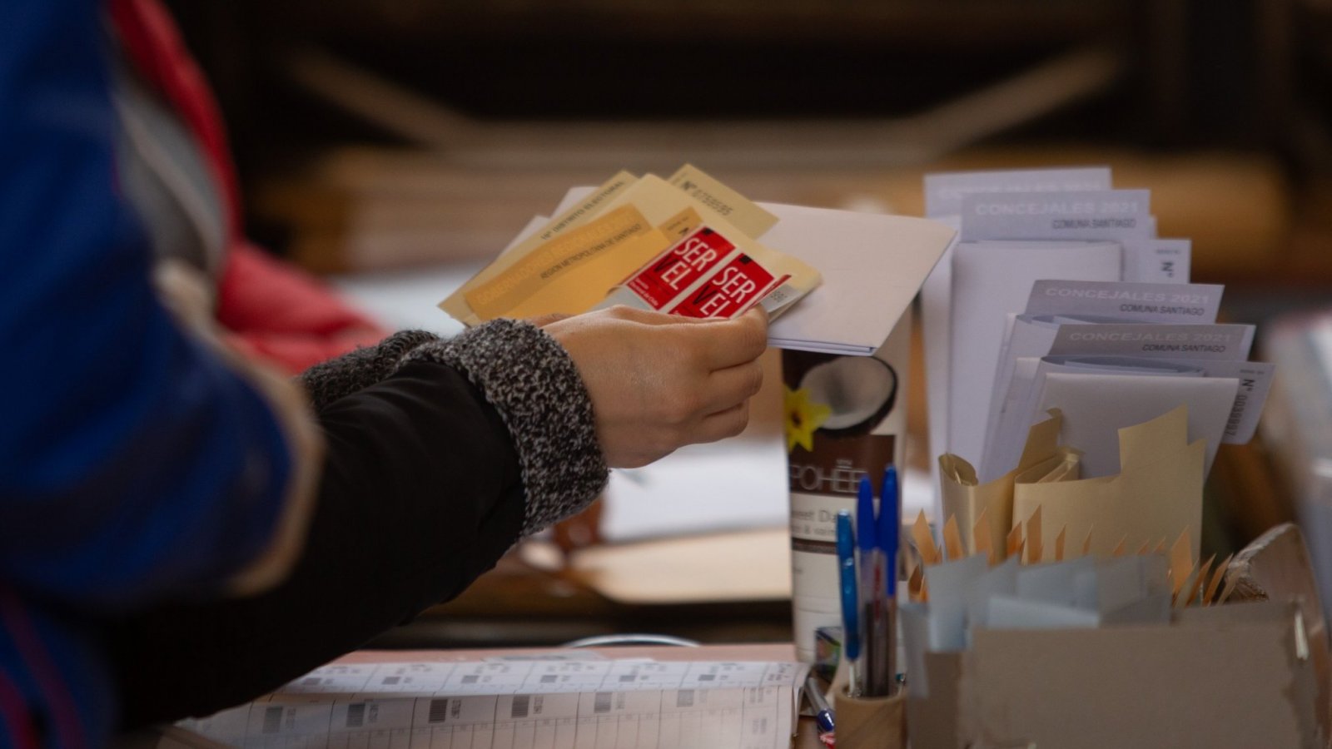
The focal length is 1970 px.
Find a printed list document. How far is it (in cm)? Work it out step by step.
Pixel: (524, 706)
Opposite edges: (183, 722), (796, 701)
Apparent span = √((796 - 183)² + (722 - 701)²) = 613 px
True span ≈ 34.1 cm
Depth = focal length · true span / apparent span = 1970 · 34.1 / 613 = 109.6 cm
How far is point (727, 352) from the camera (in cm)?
107.5
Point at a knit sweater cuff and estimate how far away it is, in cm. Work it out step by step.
Pixel: (533, 411)
Opposite edges: (483, 325), (586, 504)
Apparent span = √((586 - 483)² + (504 - 325)²) = 207 px
True span ≈ 10.6 cm
Depth = focal length · true span / apparent span = 1970 · 10.6 / 207 = 100.9 cm
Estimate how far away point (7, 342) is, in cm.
74.3
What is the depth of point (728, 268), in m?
1.16
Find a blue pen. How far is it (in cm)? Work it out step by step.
Pixel: (892, 569)
Opposite edges: (889, 691), (892, 465)
Apparent span = √((892 - 889)² + (691 - 465)²) = 226 px
True span ≈ 11.1 cm
Depth = focal length · true span / apparent span = 1970 · 11.1 / 226 = 96.8 cm
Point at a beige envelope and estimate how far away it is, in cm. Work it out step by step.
Pixel: (1130, 492)
Opposite edges: (1016, 518), (1202, 465)
Apparent span = √((1202 - 1016)² + (518 - 465)²) = 193 px
True span ≈ 10.3 cm
Depth = focal length · true span / apparent span = 1970 · 10.3 / 193 = 105.1 cm
